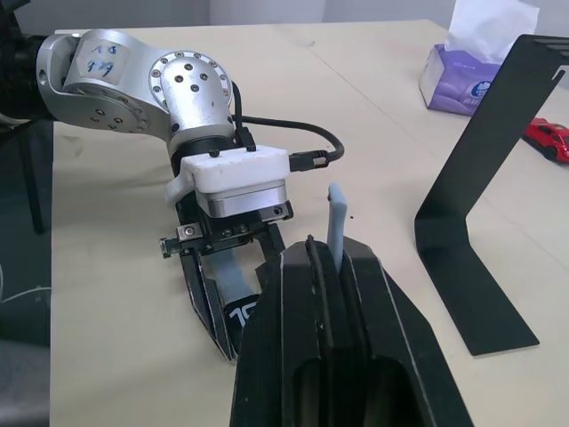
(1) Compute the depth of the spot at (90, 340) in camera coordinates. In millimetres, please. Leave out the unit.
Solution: 212
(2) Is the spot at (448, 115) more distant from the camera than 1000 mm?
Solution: no
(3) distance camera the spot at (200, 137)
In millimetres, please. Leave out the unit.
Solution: 225
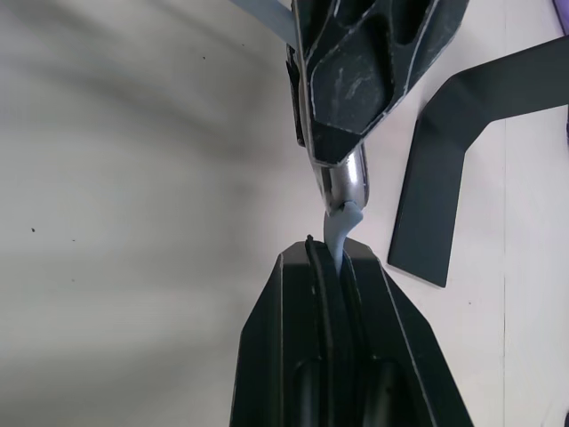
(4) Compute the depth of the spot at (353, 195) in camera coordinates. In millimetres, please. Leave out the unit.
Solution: 70
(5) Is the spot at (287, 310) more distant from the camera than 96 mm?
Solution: no
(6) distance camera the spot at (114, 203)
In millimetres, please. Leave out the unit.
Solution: 108
